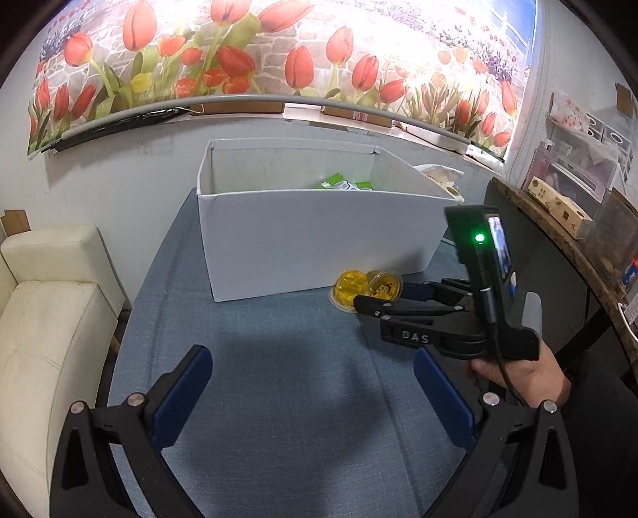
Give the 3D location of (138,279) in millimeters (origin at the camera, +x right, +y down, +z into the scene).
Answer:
(-598, 11, 677)

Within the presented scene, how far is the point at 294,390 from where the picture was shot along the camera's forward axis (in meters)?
0.190

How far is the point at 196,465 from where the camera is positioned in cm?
12.6

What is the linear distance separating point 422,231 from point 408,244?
0.075 feet

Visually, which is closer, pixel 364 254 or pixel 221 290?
pixel 221 290

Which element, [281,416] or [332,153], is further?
[332,153]

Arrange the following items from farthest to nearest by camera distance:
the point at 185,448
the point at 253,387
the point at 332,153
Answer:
the point at 332,153
the point at 253,387
the point at 185,448

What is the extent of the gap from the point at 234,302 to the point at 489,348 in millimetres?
235

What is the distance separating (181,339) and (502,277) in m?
0.267

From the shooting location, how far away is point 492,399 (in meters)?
0.061

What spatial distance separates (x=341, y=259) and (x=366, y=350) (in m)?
0.096

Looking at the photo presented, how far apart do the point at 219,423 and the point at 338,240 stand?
0.195 m

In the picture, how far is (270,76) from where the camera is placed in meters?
0.365

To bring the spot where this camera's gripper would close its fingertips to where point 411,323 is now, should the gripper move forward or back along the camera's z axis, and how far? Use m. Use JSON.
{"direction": "forward", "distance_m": 0.038}

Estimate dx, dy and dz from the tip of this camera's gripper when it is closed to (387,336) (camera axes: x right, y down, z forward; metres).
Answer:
(0.057, 0.013, 0.052)

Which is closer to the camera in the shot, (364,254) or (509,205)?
(364,254)

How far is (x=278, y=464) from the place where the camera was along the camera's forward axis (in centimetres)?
14.2

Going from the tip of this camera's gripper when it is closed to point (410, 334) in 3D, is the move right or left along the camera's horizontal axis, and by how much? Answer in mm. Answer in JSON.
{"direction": "right", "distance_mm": 70}

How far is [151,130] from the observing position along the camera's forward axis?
394 millimetres

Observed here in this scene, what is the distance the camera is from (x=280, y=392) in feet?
0.610

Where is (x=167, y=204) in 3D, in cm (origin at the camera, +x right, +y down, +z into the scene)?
(-38.1, -18.5, 53.2)

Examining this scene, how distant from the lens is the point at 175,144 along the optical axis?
17.15 inches

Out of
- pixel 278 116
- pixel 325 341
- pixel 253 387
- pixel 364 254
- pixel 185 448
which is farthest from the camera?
pixel 278 116

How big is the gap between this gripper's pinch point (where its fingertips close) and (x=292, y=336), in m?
0.103

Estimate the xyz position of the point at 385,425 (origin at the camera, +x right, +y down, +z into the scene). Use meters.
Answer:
(0.060, 0.127, 0.174)

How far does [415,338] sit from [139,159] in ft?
2.145

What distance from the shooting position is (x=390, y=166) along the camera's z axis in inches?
14.41
